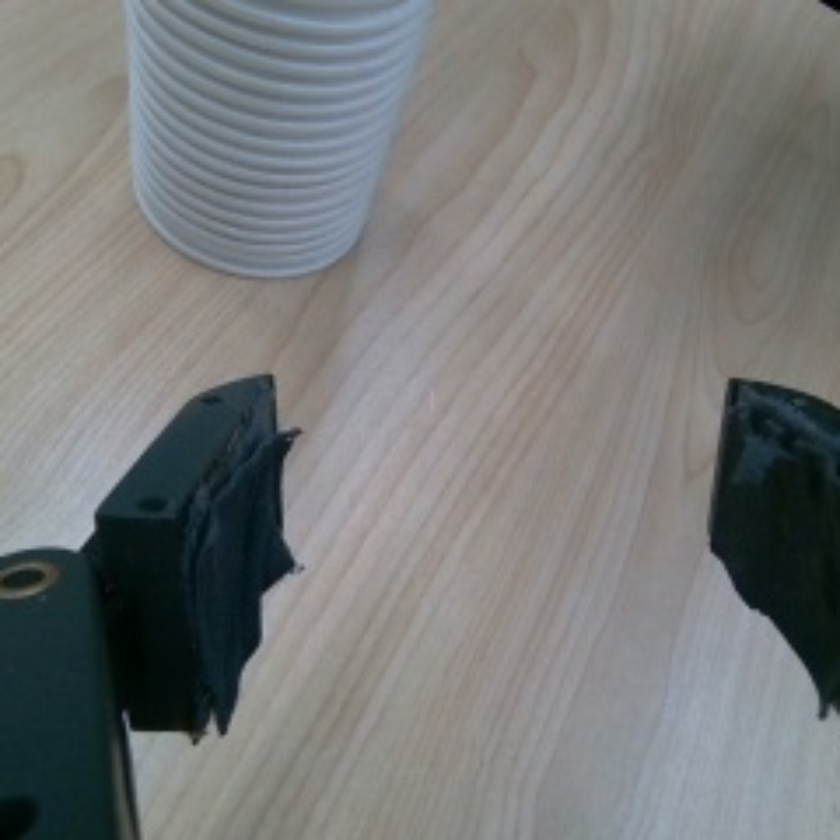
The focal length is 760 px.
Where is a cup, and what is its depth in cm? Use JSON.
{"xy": [271, 78], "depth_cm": 16.8}
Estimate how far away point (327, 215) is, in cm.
21.2
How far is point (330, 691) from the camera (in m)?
0.171
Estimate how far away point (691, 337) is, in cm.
26.1
